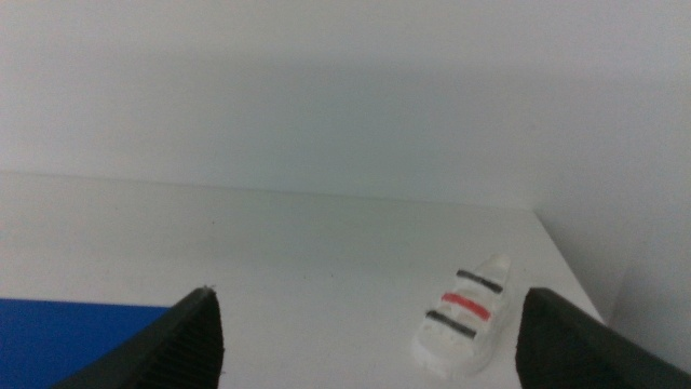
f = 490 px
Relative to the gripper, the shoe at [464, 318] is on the right.
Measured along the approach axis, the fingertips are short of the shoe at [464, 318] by 23.0 centimeters.
